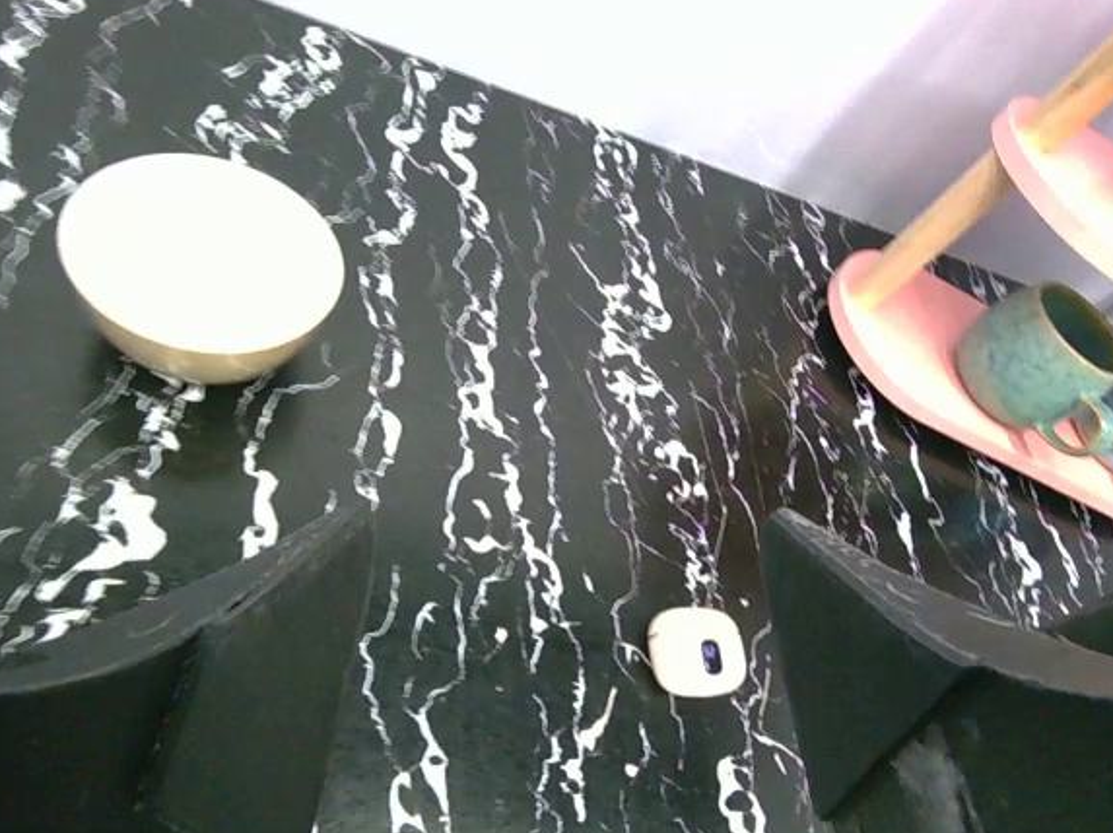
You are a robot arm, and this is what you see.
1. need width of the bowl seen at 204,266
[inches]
4.6 inches
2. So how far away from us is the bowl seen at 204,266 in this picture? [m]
0.355 metres
